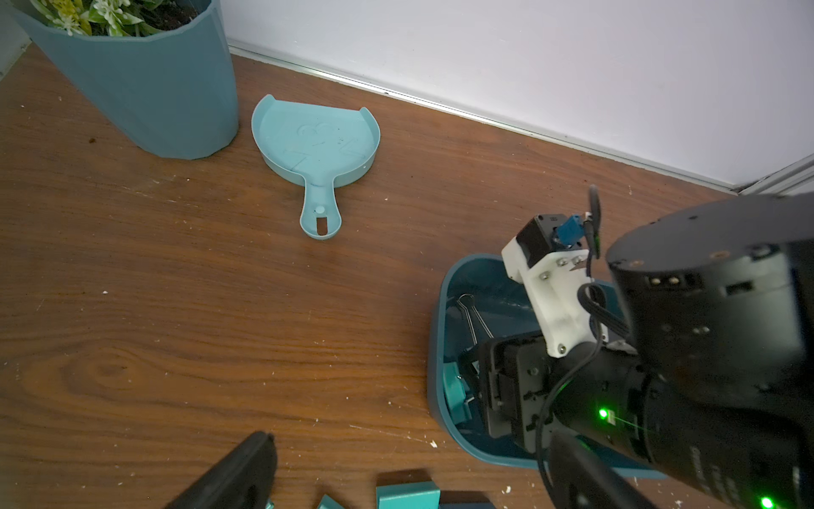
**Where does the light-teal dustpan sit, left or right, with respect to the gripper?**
left

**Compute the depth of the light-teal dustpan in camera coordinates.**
about 33.7 centimetres

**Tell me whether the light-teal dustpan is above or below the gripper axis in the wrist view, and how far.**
6.2 centimetres up

